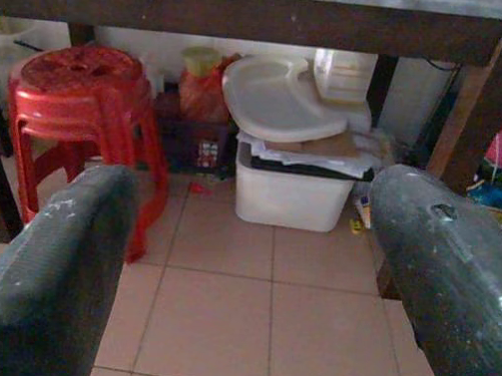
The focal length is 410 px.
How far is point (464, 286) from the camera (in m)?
0.063
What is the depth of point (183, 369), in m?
0.833
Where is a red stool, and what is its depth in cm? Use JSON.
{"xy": [83, 98], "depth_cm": 79.9}
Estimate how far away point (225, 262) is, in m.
1.047
